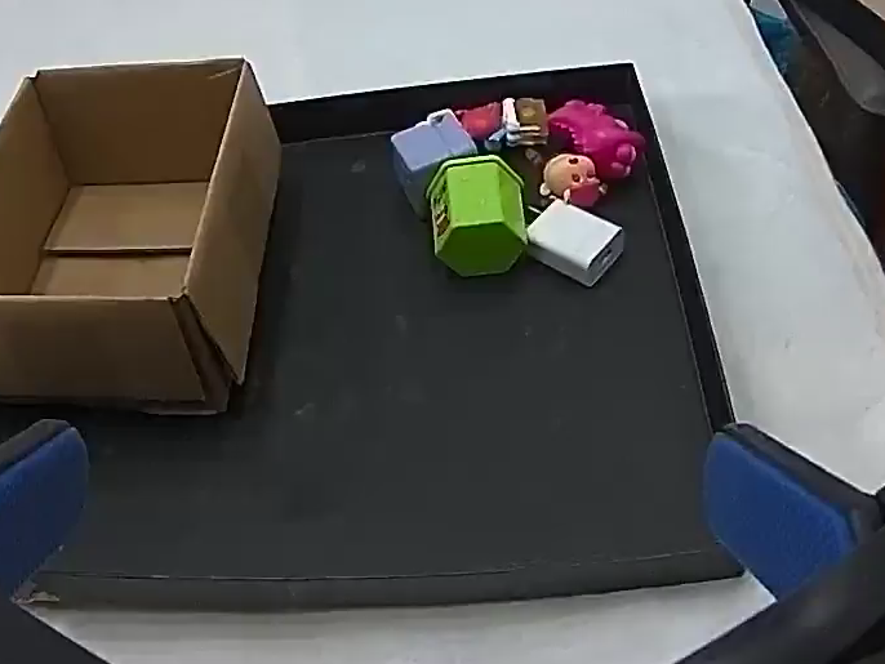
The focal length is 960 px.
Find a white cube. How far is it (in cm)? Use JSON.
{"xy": [574, 246], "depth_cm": 54.3}
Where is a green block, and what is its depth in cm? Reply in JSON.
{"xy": [477, 221], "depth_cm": 53.5}
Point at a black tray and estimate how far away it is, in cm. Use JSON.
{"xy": [471, 420], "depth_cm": 49.2}
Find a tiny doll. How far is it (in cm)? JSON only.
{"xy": [574, 175], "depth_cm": 57.4}
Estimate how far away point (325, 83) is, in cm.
74.6
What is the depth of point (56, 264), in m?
0.60
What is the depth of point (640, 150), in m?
0.61
